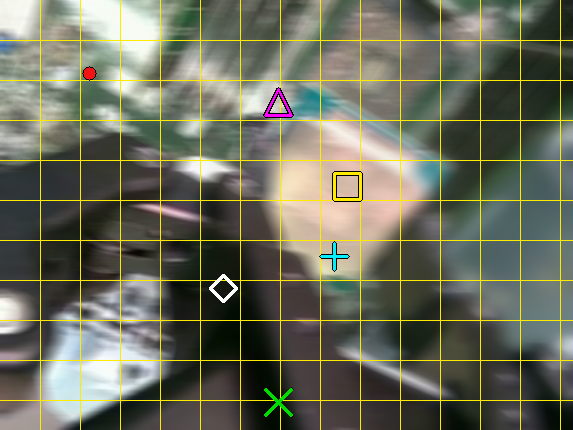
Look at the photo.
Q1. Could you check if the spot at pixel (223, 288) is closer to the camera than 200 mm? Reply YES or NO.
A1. YES

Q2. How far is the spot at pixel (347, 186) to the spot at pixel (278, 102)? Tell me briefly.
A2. 119 mm

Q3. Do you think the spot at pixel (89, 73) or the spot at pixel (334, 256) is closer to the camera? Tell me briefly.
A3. It's the spot at pixel (334, 256).

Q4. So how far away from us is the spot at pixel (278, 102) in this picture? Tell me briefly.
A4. Close to 251 mm.

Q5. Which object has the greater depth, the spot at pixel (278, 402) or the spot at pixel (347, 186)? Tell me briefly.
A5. The spot at pixel (347, 186) is farther.

